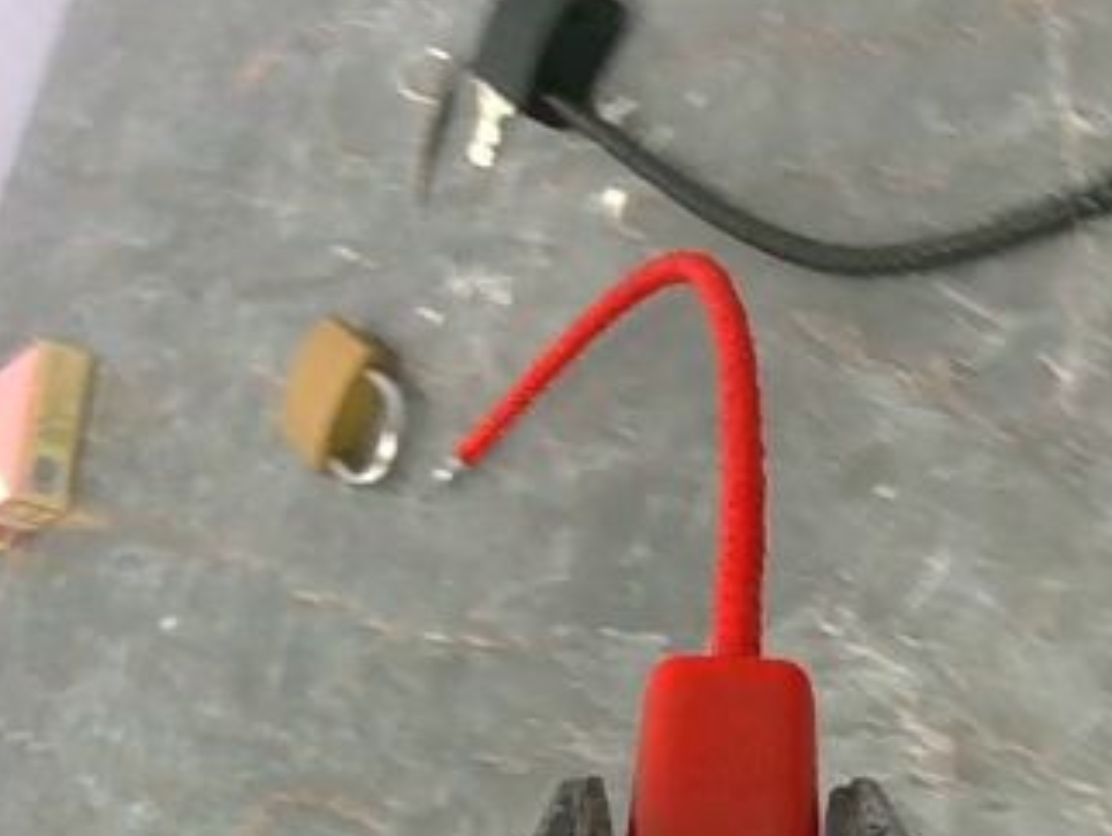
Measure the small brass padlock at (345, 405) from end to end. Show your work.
Actual size ≈ 3.7 cm
Endpoints: (331, 471), (361, 336)
Size in the image = √((361 − 331)² + (471 − 336)²) = 138 px
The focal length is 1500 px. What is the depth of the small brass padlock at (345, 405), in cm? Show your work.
Distance from the camera = focal length × actual size ÷ size in the image = 1500 × 3.7 ÷ 138 = 40.2 cm
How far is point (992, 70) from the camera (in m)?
0.267
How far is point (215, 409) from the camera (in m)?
0.482
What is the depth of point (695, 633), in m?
0.293
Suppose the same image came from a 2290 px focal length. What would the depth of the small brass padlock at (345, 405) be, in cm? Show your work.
Distance from the camera = focal length × actual size ÷ size in the image = 2290 × 3.7 ÷ 138 = 61.4 cm
